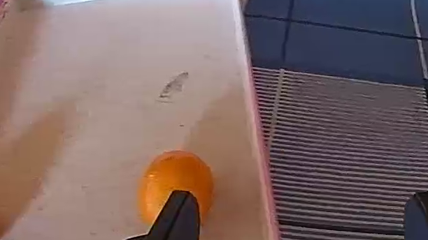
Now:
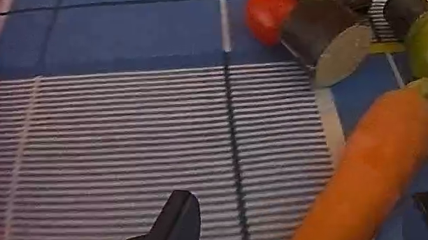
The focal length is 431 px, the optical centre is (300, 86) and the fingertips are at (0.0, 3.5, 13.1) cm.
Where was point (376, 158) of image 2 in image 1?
out of view
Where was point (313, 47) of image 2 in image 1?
out of view
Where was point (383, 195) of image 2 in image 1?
out of view
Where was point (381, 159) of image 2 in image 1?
out of view
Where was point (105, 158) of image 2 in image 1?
[342, 135]
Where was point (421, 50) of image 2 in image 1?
out of view
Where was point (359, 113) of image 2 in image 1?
out of view
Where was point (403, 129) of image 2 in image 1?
out of view
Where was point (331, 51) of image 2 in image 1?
out of view
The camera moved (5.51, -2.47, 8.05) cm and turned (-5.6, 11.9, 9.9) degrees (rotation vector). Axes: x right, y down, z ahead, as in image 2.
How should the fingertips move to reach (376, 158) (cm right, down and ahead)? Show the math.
Match in image 1: out of view, so can't triangulate
Depth by eye ≈ 14.4 cm
Right of the camera = (x − centre x) × depth / focal length = (376 − 300) × 14.4 / 431 = 2.5 cm
Down from the camera = (y − centre y) × depth / focal length = (158 − 86) × 14.4 / 431 = 2.4 cm
From the fingertips = (right, down, depth) − fingertips = (2.5, 2.4, 14.4) − (0.0, 3.5, 13.1) = (2.5, -1.1, 1.3) cm
Between the fingers? no
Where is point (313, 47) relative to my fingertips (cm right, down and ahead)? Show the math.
Match in image 1: out of view, so can't triangulate
Depth by eye ≈ 17.5 cm
Right of the camera = (x − centre x) × depth / focal length = (313 − 300) × 17.5 / 431 = 0.5 cm
Down from the camera = (y − centre y) × depth / focal length = (47 − 86) × 17.5 / 431 = -1.6 cm
From the fingertips = (right, down, depth) − fingertips = (0.5, -1.6, 17.5) − (0.0, 3.5, 13.1) = (0.5, -5.1, 4.4) cm
Between the fingers? no
